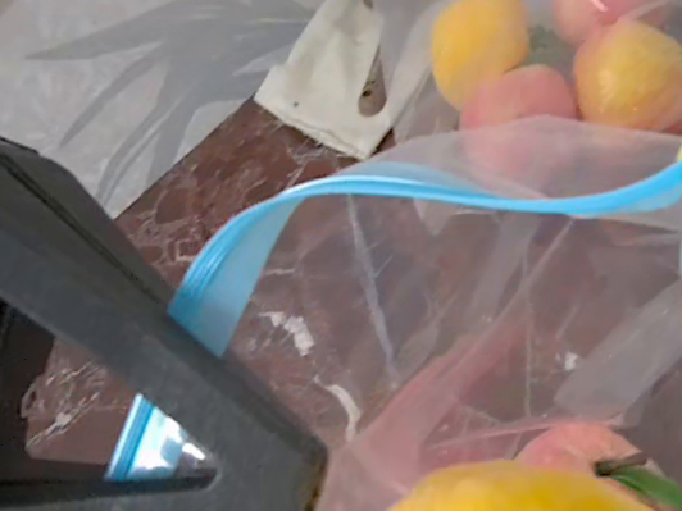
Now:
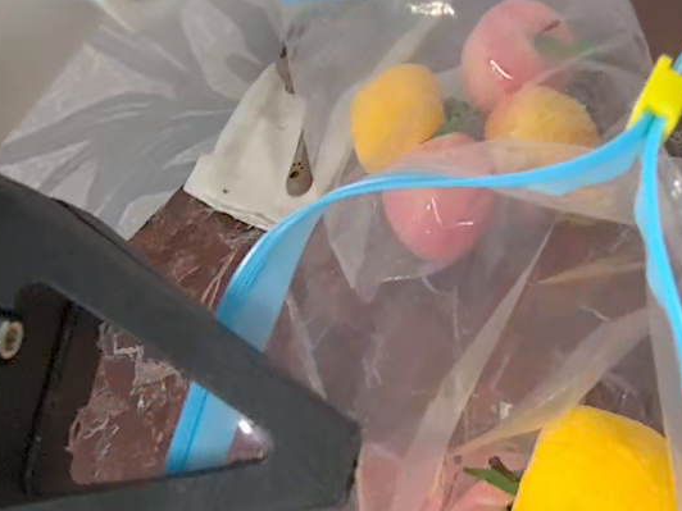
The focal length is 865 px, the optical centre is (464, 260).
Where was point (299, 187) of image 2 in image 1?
[371, 107]
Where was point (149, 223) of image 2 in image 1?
[216, 131]
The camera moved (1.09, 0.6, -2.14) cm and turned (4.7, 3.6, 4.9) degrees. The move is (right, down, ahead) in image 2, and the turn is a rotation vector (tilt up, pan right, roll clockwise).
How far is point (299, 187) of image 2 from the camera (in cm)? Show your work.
Same point in image 1: (371, 107)
Lens distortion: small, but non-square pixels can throw off triangulation
Estimated depth ≈ 65.3 cm
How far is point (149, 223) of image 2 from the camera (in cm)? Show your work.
Same point in image 1: (216, 131)
Lens distortion: small, but non-square pixels can throw off triangulation
Estimated depth ≈ 70.6 cm
